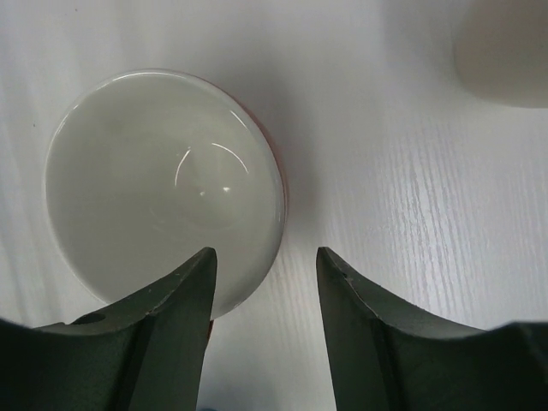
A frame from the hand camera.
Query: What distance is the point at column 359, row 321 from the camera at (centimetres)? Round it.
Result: 8
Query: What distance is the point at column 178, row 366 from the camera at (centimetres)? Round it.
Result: 9
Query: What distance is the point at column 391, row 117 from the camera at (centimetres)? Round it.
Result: 19
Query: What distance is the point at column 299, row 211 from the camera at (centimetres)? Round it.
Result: 21
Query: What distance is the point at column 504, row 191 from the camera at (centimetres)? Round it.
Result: 19
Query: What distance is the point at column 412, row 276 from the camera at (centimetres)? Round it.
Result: 21
